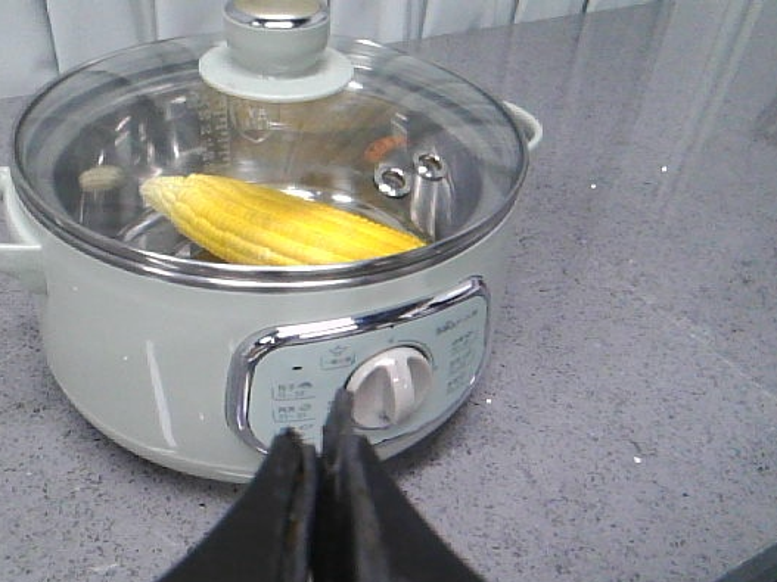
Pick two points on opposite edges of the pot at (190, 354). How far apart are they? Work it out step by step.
Actual span: about 24.1 cm
Opposite edges: (20, 117), (483, 363)
Apparent span = sqrt((483 - 20)^2 + (363 - 117)^2) = 524 px
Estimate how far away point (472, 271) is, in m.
0.297
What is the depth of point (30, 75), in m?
0.668
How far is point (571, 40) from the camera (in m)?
0.848
